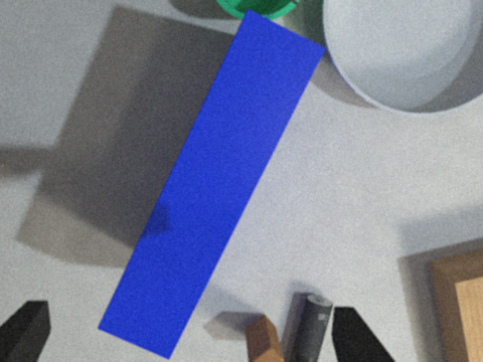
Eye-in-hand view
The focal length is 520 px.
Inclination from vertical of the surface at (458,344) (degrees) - 0°
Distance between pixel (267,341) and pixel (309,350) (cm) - 4 centimetres
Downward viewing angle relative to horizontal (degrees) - 79°
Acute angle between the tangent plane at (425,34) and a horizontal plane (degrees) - 0°
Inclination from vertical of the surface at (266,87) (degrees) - 90°
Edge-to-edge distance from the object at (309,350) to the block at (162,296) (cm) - 9 centimetres
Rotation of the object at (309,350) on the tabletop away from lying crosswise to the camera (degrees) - 77°
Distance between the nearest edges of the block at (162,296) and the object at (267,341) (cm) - 6 centimetres
